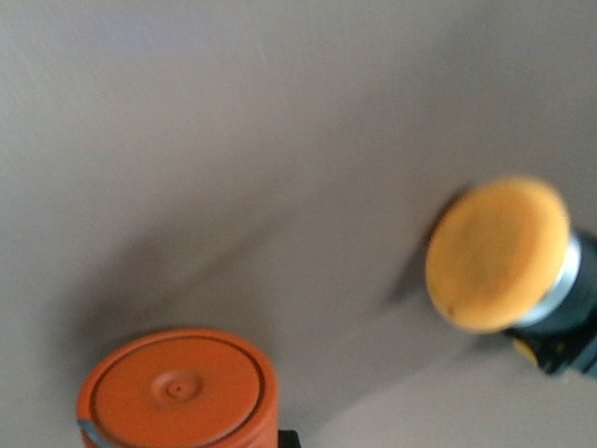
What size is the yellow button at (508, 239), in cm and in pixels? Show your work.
Real span ≈ 4.1 cm
Edge pixels: (438, 310), (556, 191)
Span in pixels = √((556 - 438)² + (310 - 191)²) = 168 px
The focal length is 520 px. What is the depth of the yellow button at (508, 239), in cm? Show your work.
Distance from the camera = focal length × real span / span in pixels = 520 × 4.1 / 168 = 12.7 cm
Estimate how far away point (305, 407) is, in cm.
16.6
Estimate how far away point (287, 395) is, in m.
0.16
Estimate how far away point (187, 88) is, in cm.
12.0
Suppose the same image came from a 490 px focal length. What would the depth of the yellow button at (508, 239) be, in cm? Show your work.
Distance from the camera = focal length × real span / span in pixels = 490 × 4.1 / 168 = 12.0 cm
